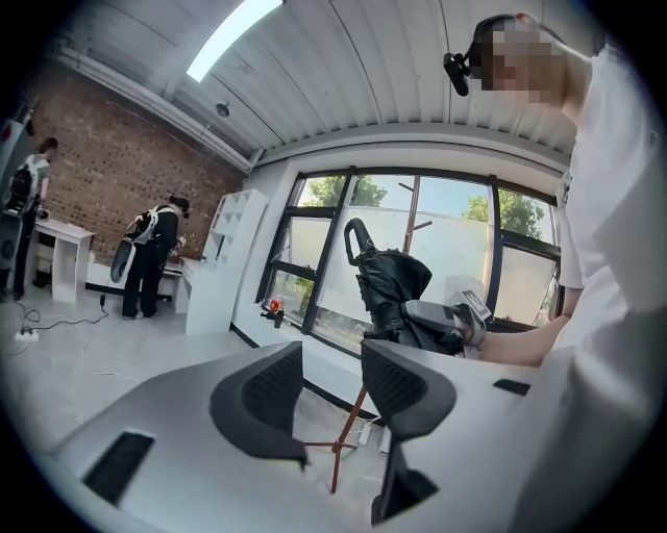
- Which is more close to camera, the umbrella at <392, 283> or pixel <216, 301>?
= umbrella at <392, 283>
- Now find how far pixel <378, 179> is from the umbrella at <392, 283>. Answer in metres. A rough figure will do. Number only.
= 2.00
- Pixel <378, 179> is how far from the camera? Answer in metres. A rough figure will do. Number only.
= 1.79
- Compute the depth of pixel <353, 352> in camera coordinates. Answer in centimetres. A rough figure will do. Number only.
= 147
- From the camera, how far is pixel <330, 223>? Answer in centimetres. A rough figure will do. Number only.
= 182
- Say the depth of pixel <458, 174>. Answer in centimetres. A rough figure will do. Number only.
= 133
